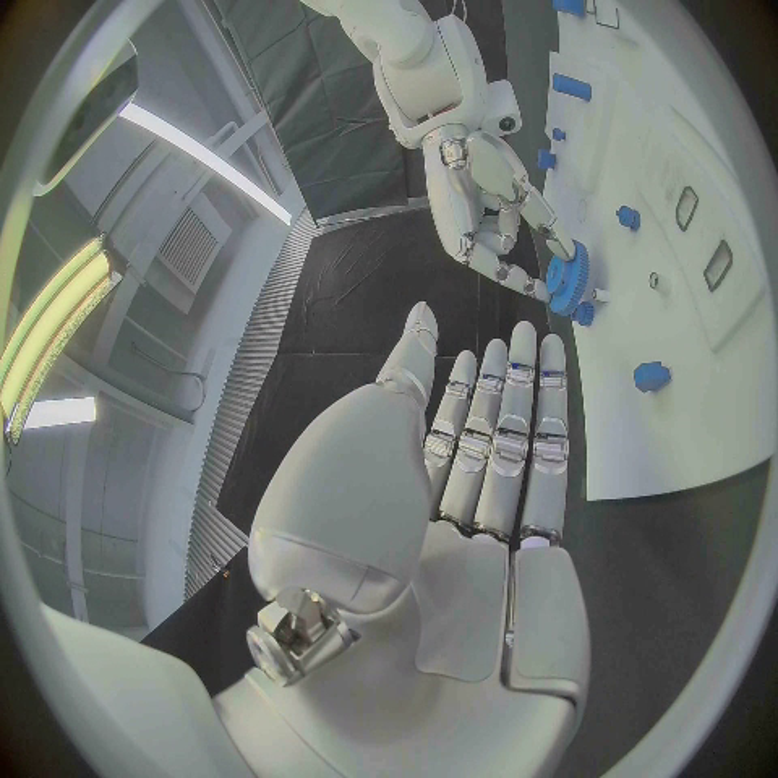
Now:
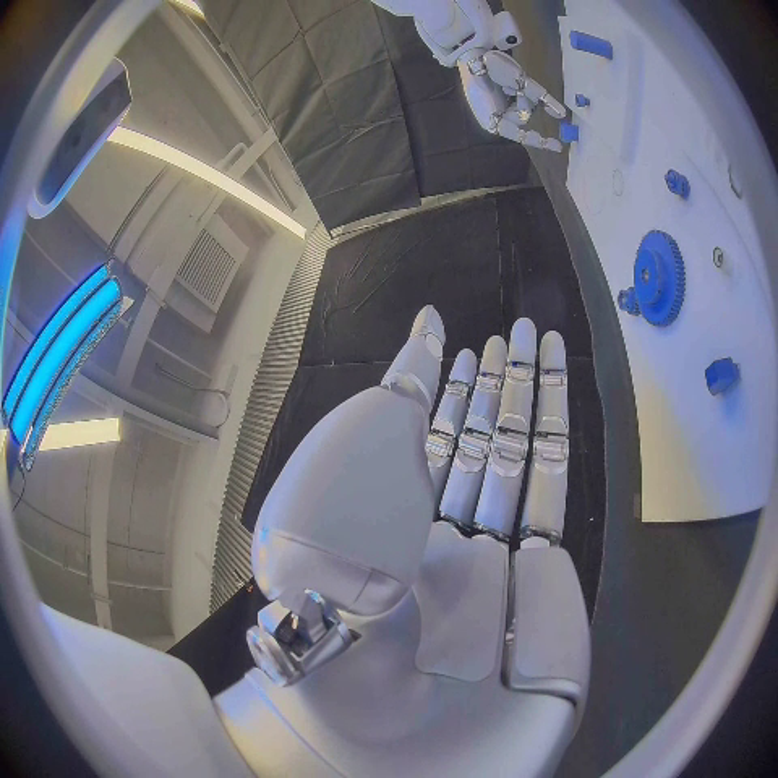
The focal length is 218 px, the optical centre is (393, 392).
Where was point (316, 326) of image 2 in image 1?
[297, 314]
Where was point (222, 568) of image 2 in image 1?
[197, 555]
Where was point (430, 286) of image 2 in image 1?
[412, 284]
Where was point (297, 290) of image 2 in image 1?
[279, 277]
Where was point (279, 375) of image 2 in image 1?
[257, 361]
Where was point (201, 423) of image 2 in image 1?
[176, 407]
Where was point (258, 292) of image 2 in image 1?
[239, 276]
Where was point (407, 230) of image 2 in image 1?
[393, 228]
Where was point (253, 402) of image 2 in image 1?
[230, 388]
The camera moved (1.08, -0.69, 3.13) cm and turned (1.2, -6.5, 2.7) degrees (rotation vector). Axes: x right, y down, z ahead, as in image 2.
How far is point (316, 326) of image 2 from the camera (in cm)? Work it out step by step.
In image 1: (297, 314)
Lens distortion: too large to triangulate
Estimated depth ~ 122.2 cm
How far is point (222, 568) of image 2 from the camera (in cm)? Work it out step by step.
In image 1: (197, 555)
Lens distortion: too large to triangulate
Estimated depth ~ 104.8 cm
